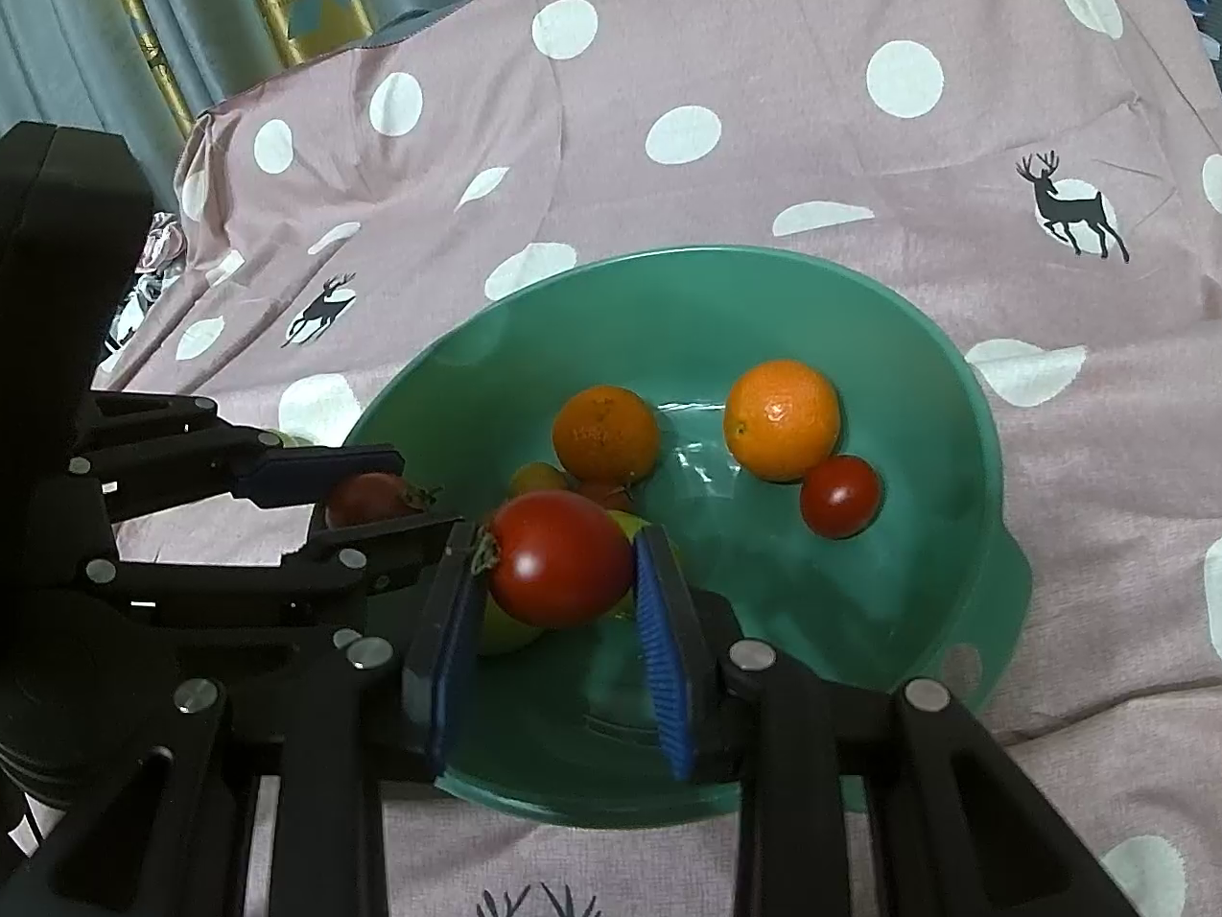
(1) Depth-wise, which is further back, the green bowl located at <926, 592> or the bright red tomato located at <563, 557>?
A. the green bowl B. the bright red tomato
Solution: A.
